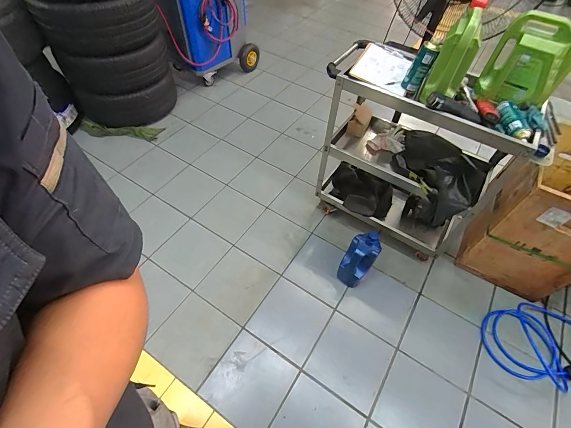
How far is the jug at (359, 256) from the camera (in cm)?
146.6
